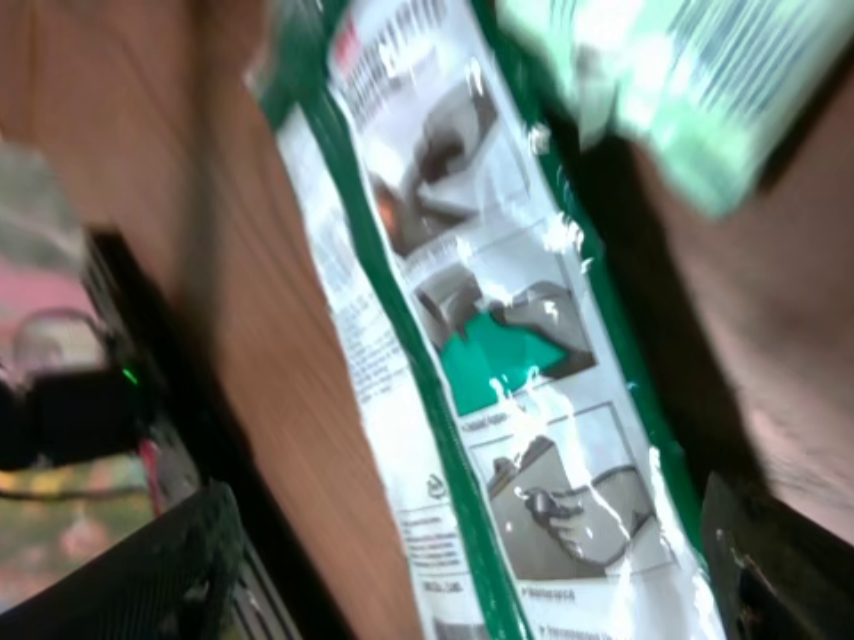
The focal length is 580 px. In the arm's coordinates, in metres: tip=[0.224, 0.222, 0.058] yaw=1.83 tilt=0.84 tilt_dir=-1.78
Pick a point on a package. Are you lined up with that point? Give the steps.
Package: pixel (696, 73)
Going straight down, the gripper lands at: (619, 458)
Offset right in the image ≈ 0.015 m
Offset up in the image ≈ 0.082 m
Image right, in the arm's axes = (cos(yaw), sin(yaw)) = (cos(1.83), sin(1.83)) = (-0.256, 0.967)
Image up, in the arm's axes = (-sin(yaw), cos(yaw)) = (-0.967, -0.256)
Move = offset right × image right + offset up × image up = 0.015 × (-0.256, 0.967) + 0.082 × (-0.967, -0.256) = (-0.083, -0.006) m
New position = tip + move = (0.224, 0.222) + (-0.083, -0.006) = (0.141, 0.216) m
Distance to move = √((-0.083)² + (-0.006)²) = 0.083 m
Lined up (within 0.02 m)? 0.083 ≥ 0.02, so no
